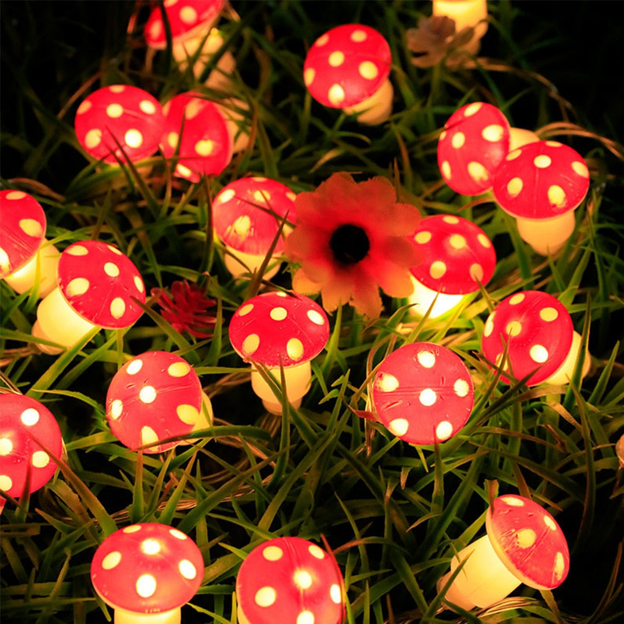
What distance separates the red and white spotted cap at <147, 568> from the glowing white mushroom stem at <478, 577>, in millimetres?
The straight-line distance between the red and white spotted cap at <147, 568> and the glowing white mushroom stem at <478, 577> is 93mm.
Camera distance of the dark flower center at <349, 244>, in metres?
The dark flower center at <349, 244> is at a depth of 0.350m.
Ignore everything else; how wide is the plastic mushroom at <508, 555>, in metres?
The estimated width of the plastic mushroom at <508, 555> is 0.025m.
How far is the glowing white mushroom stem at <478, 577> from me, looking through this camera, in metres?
The distance from the camera to the glowing white mushroom stem at <478, 577> is 0.315m.
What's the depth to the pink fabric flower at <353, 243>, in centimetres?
In this image, the depth of the pink fabric flower at <353, 243> is roughly 35.0cm.
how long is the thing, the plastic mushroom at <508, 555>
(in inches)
The longest measurement of the plastic mushroom at <508, 555> is around 1.4in.
